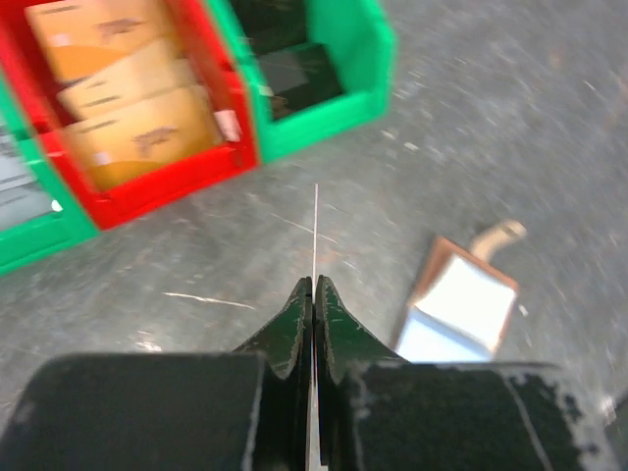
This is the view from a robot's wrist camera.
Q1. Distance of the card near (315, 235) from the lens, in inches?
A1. ~13.1 in.

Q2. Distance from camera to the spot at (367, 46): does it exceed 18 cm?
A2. Yes.

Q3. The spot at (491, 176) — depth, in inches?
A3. ~15.6 in.

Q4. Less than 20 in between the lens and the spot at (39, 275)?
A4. Yes.

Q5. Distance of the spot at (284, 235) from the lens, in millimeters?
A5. ~324 mm.

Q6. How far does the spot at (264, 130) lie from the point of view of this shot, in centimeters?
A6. ~27.3 cm.

